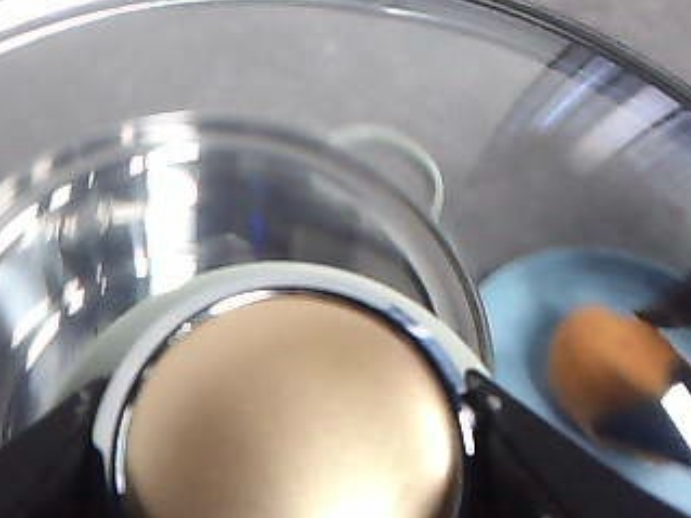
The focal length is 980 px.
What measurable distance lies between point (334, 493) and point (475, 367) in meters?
0.026

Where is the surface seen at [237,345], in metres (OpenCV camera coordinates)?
(-0.012, 0.010, 0.112)

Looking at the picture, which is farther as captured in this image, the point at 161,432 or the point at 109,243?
the point at 109,243

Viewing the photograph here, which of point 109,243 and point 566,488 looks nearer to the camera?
point 566,488

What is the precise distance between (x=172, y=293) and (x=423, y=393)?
3.3 cm

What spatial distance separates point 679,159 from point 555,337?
1.218 feet

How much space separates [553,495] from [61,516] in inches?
1.94

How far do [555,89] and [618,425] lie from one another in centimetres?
34.3

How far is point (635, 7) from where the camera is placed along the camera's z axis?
2.572 ft

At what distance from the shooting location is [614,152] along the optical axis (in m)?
0.221

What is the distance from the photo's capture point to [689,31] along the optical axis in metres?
0.775

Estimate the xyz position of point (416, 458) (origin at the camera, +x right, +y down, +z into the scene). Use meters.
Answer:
(0.008, 0.022, 0.109)

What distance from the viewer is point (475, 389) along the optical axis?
0.120 metres

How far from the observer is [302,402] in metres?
0.109

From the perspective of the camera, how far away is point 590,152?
0.223 m

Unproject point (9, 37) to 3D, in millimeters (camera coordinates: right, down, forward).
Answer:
(-72, -47, 204)

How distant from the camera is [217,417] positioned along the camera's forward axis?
0.354ft

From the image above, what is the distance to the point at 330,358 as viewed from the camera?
112mm

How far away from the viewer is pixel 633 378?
0.527 meters
